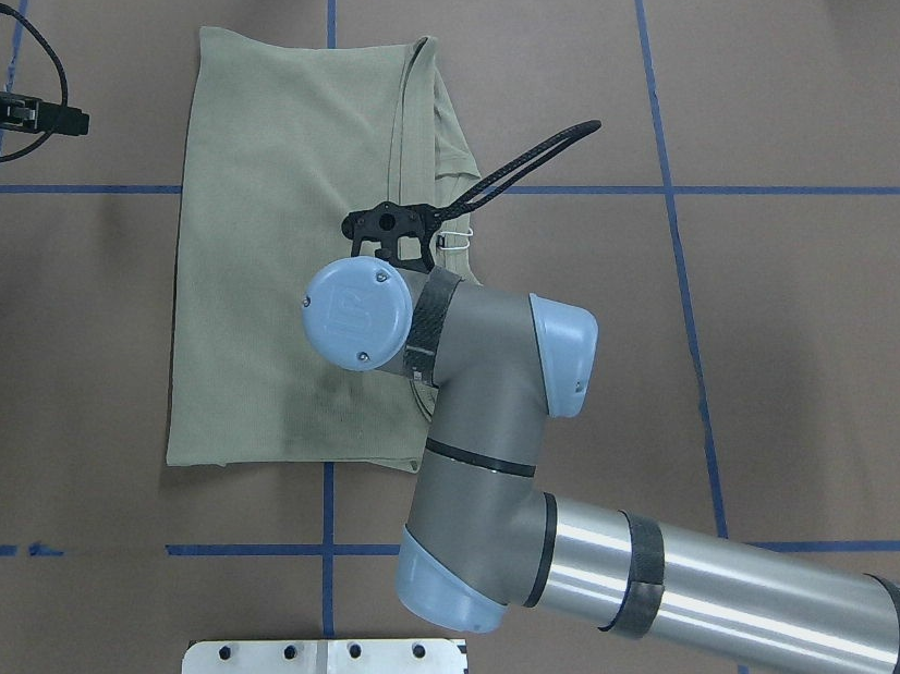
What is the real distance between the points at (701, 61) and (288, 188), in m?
0.554
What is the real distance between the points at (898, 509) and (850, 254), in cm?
28.4
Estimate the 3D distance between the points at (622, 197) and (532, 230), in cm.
11.7
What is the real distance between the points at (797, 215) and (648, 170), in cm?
17.7
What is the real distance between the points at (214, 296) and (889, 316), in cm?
75.3
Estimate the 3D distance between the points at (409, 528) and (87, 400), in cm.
43.6
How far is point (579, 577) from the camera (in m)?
0.474
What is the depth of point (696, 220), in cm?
89.1
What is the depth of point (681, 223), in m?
0.891
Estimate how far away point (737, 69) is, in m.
0.966
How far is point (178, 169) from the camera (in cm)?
90.2
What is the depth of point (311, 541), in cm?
76.1
